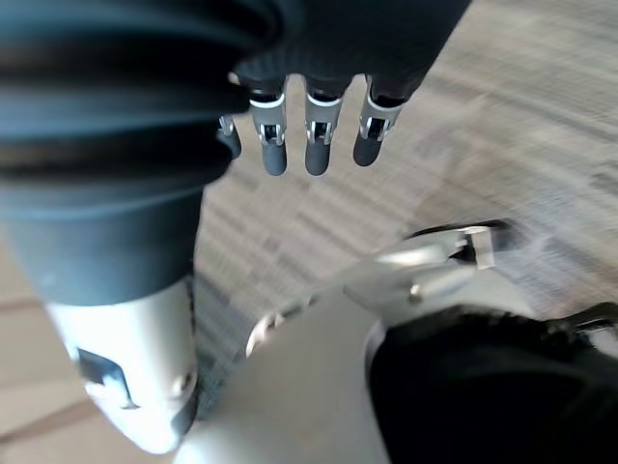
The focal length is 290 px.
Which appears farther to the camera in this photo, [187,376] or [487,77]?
[487,77]

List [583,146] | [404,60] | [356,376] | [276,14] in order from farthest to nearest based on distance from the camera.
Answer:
[583,146] → [356,376] → [404,60] → [276,14]

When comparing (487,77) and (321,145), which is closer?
(321,145)

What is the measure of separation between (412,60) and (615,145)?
673 mm

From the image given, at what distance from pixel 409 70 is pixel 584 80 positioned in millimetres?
701

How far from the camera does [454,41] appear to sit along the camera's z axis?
1.992 feet

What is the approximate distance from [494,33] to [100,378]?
2.666 ft

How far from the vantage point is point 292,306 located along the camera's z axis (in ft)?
0.502

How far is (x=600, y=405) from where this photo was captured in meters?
0.100

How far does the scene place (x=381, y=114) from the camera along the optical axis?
0.134 meters

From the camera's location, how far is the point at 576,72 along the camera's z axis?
1.713 feet

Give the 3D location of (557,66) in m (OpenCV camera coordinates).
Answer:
(0.479, -0.331, 0.535)

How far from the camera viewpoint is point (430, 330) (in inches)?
5.54

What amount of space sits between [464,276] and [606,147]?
56.0 centimetres

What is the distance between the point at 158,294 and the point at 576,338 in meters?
0.181

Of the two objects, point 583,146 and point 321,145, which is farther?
point 583,146

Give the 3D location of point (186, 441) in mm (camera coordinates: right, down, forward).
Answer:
(-38, 66, 97)

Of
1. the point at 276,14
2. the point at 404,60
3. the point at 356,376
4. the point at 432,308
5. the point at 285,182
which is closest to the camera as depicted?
the point at 276,14

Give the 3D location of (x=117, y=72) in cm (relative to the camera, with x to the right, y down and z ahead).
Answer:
(-2.6, -2.4, 4.0)

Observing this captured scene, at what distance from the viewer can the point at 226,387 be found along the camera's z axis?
11.8 centimetres

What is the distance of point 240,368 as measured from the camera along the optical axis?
12.4 centimetres

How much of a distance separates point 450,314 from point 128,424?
142 millimetres

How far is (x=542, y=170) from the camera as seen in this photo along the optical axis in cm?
52.4
